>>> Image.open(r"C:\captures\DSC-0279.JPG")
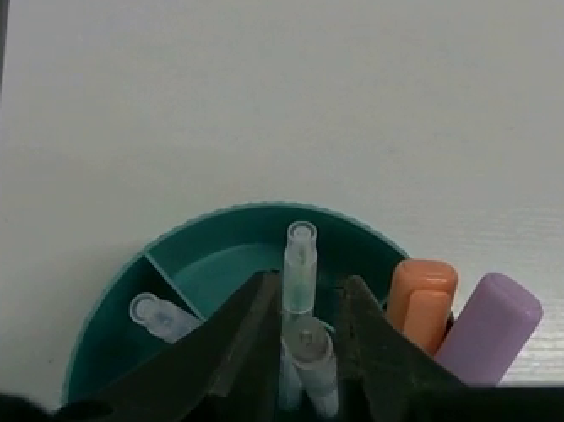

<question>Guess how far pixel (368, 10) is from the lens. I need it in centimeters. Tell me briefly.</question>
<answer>The depth is 38.0 cm.</answer>
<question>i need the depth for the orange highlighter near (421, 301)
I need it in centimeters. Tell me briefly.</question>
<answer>Around 22.8 cm.</answer>
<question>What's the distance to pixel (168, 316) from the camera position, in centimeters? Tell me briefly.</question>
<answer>17.9 cm or so.</answer>
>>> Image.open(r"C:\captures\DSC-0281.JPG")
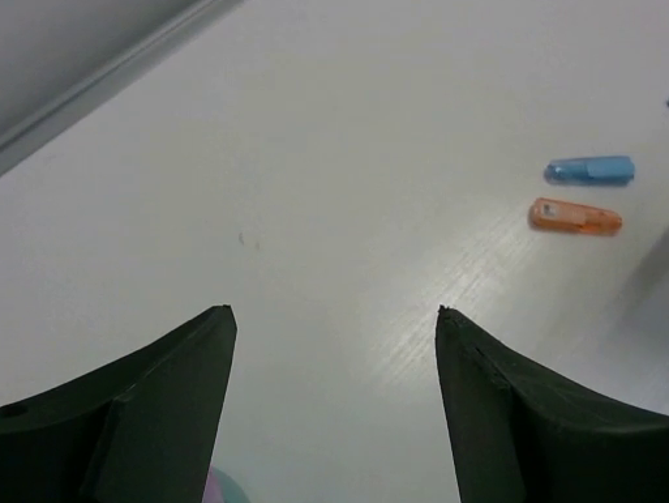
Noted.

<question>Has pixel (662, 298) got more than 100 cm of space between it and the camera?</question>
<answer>No.</answer>
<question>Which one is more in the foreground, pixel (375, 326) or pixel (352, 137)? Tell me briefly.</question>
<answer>Pixel (375, 326) is closer.</answer>
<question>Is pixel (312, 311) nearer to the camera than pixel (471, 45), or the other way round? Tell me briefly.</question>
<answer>I'd say pixel (312, 311).</answer>
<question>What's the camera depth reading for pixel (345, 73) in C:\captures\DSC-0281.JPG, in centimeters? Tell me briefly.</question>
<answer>54.7 cm.</answer>
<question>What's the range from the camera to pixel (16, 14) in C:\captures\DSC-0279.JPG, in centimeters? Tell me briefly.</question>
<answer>Roughly 36.8 cm.</answer>
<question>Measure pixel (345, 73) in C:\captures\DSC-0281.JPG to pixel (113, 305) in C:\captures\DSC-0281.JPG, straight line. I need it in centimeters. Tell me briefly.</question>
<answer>Roughly 32.6 cm.</answer>
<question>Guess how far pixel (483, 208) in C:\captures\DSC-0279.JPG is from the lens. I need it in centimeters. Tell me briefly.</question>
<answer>I'd estimate 35.6 cm.</answer>
